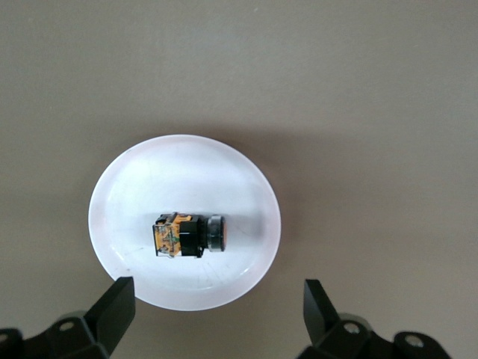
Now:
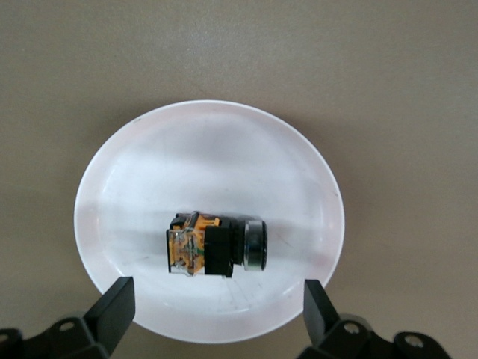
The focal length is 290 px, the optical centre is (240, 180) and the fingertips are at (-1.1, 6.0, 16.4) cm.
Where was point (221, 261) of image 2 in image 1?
[191, 246]
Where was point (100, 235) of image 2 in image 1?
[107, 233]
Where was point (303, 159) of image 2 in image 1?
[248, 170]
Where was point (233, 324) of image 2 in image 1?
[209, 296]
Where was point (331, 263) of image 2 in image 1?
[274, 245]
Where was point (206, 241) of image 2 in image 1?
[180, 232]
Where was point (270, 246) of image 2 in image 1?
[230, 234]
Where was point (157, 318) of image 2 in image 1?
[151, 294]
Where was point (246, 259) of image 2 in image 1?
[209, 243]
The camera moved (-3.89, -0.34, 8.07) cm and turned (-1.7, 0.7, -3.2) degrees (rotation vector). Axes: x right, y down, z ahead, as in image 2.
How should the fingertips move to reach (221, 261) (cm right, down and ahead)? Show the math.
In image 1: (191, 246)
Lens distortion: small
With the camera's turn undone = (191, 246) rotated by (1.7, -0.7, 3.2) degrees = (184, 234)
Disparity in x = 184 - 221 = -37 px
Pixels from centre = 184 - 240 = -56 px
Depth = (focal length · move right - pixels from centre · move ahead) / disparity = (290 · (-3.89) - (-56) · 8.07) / (-37) = (-1128.1 - (-451.92)) / (-37) = -676.18 / (-37) = 18.3 cm
Right of the camera = (x - centre x) · depth / focal length = (221 - 240) · 18.3 / 290 = -1.2 cm
Down from the camera = (y - centre y) · depth / focal length = (261 - 180) · 18.3 / 290 = 5.1 cm
Offset = (right, down, depth) - fingertips = (-1.2, 5.1, 18.3) - (-1.1, 6.0, 16.4) = (-0.1, -0.9, 1.9) cm
Between the fingers? no
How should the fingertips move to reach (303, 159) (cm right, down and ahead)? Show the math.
In image 1: (248, 170)
Lens distortion: small
With the camera's turn undone = (248, 170) rotated by (1.7, -0.7, 3.2) degrees = (245, 162)
Disparity in x = 245 - 303 = -58 px
Pixels from centre = 245 - 240 = 5 px
Depth = (focal length · move right - pixels from centre · move ahead) / disparity = (290 · (-3.89) - 5 · 8.07) / (-58) = (-1128.1 - 40.35) / (-58) = -1168.45 / (-58) = 20.1 cm
Right of the camera = (x - centre x) · depth / focal length = (303 - 240) · 20.1 / 290 = 4.4 cm
Down from the camera = (y - centre y) · depth / focal length = (159 - 180) · 20.1 / 290 = -1.5 cm
Offset = (right, down, depth) - fingertips = (4.4, -1.5, 20.1) - (-1.1, 6.0, 16.4) = (5.5, -7.5, 3.7) cm
Between the fingers? no
